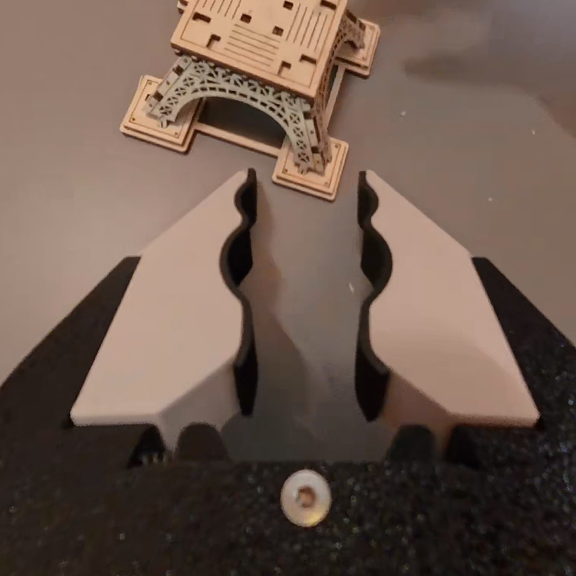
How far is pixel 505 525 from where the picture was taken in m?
0.052

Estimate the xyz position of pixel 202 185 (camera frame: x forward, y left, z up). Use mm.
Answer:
(152, 32, 40)

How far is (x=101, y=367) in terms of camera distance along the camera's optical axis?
0.246 feet

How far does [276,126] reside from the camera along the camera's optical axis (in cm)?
15.6

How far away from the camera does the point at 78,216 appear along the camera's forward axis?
0.479 ft

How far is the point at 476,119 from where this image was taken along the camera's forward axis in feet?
0.548

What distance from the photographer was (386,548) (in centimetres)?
5.1

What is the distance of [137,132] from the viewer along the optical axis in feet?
0.484

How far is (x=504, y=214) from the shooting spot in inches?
6.50

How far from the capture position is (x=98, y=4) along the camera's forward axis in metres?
0.151

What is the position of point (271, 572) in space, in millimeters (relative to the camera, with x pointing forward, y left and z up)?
(50, 2, -29)

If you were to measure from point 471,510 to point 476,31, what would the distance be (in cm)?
20.0

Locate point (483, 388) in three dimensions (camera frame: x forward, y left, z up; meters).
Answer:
(0.069, -0.032, -0.015)
